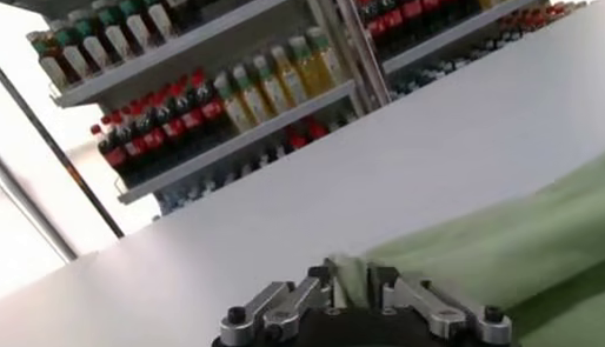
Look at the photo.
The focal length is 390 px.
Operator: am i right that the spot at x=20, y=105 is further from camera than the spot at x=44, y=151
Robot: Nope
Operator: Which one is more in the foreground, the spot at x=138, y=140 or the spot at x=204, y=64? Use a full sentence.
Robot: Looking at the spot at x=138, y=140 and the spot at x=204, y=64, the camera sits closer to the spot at x=138, y=140.
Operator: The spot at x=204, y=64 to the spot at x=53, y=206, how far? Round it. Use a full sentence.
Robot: The direct distance between the spot at x=204, y=64 and the spot at x=53, y=206 works out to 4 feet.
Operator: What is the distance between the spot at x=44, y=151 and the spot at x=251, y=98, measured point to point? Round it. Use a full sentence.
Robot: The spot at x=251, y=98 lies at a distance from the spot at x=44, y=151 of about 4 feet.
